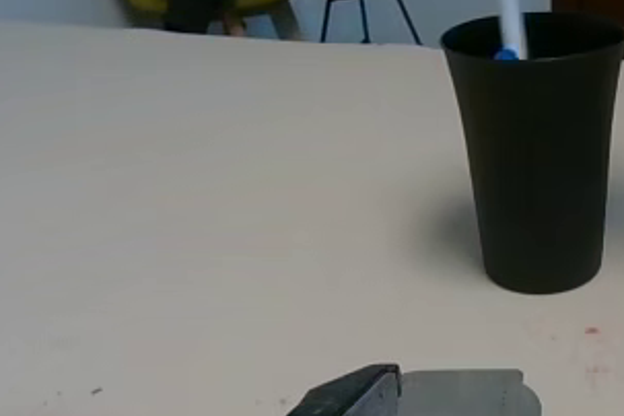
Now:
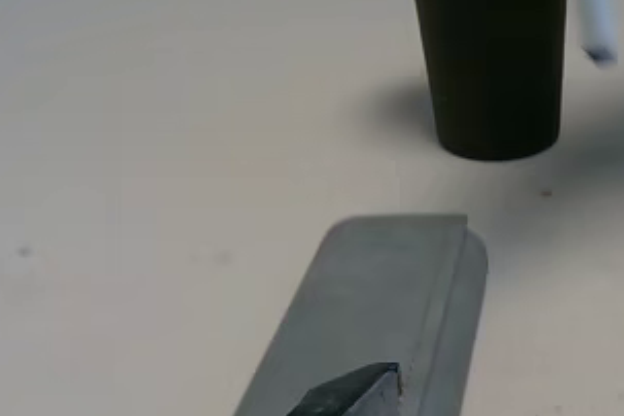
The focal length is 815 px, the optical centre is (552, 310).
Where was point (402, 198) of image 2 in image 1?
[453, 335]
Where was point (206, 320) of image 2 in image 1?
out of view
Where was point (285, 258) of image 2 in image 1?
hidden
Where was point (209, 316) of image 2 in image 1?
out of view
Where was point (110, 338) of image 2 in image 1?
out of view
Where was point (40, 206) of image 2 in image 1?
[107, 341]
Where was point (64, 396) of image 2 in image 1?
out of view
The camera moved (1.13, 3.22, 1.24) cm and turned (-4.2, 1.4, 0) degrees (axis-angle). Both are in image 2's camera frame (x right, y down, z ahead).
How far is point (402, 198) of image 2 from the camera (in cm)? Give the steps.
Match in image 1: (453, 335)
Lens distortion: small
Corrected for the turn = (453, 335) rotated by (4.2, -1.4, 0) degrees = (433, 275)
Shift in y = 275 - 198 = 77 px
Pixels from centre = 275 - 310 = -35 px
Depth = (focal length · move down - pixels from centre · move ahead) / shift = (815 · 3.22 - (-35) · 1.24) / 77 = (2624.3 - (-43.4)) / 77 = 2667.7 / 77 = 34.6 cm
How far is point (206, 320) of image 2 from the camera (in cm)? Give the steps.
Match in image 1: out of view, so can't triangulate
Depth by eye ≈ 28.1 cm
